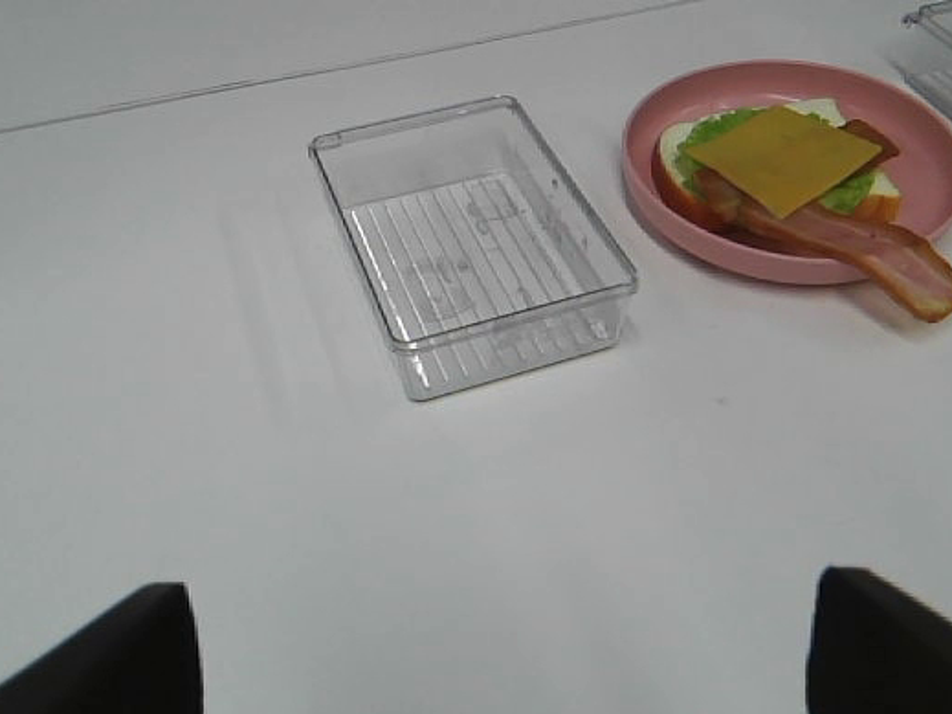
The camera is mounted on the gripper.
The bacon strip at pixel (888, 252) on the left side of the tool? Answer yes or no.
no
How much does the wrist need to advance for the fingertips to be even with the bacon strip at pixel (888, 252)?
38.4 cm
